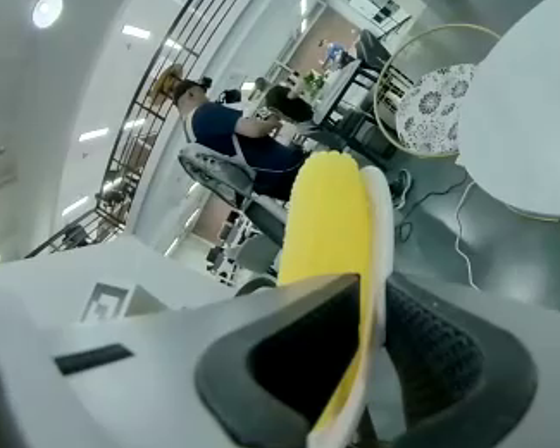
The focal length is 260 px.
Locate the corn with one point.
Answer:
(324, 233)

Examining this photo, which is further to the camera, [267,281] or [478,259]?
[267,281]

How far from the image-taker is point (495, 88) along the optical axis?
318 mm

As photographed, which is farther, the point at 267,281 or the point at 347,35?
the point at 347,35

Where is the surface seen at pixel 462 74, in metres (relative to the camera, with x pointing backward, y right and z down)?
(-0.654, 0.622, -0.515)

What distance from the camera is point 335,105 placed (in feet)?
6.482

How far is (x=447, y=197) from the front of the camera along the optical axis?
1.188 metres

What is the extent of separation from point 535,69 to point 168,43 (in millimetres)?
5531

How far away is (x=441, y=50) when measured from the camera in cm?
207.2

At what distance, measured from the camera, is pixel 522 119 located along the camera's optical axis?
0.248m

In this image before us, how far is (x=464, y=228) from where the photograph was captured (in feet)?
3.310

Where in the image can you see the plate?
(379, 233)

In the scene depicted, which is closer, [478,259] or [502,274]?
[502,274]

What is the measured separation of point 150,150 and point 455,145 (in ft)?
17.506

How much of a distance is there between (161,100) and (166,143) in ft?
2.557

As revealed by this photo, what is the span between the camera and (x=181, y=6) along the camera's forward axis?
3.849 m

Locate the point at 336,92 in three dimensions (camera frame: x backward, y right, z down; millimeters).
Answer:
(-1954, 424, -1088)

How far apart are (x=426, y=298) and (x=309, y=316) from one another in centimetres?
4.0

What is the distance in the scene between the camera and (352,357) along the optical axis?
0.382 ft
